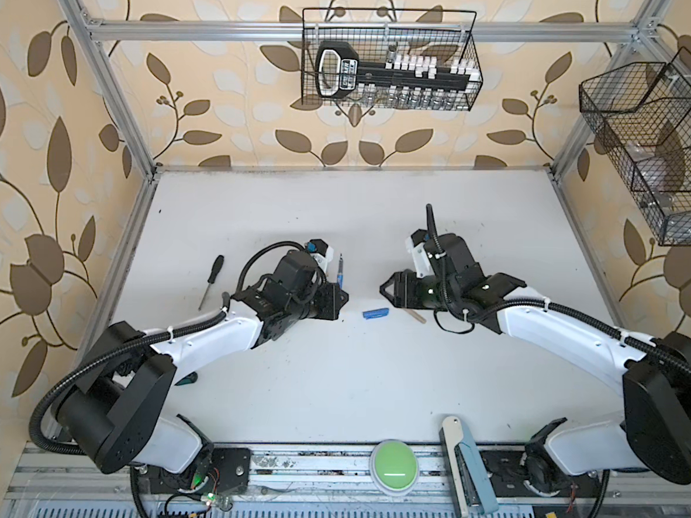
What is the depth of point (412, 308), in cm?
77.3
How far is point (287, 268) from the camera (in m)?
0.68
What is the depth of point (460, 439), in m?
0.75
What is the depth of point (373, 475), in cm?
73.4
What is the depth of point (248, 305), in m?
0.63
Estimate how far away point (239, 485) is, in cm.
73.8
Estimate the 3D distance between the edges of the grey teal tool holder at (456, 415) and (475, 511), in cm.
14.3
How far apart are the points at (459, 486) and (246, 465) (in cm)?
36.2
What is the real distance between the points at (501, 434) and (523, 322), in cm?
36.4
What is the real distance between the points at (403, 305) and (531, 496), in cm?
37.7
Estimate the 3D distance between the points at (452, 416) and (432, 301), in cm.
22.8
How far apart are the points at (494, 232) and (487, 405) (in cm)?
42.7
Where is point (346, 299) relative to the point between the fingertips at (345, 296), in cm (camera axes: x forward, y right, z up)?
-1.4, 0.1, -0.3
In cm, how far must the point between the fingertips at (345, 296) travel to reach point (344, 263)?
6.6
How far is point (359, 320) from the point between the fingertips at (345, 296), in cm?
9.6
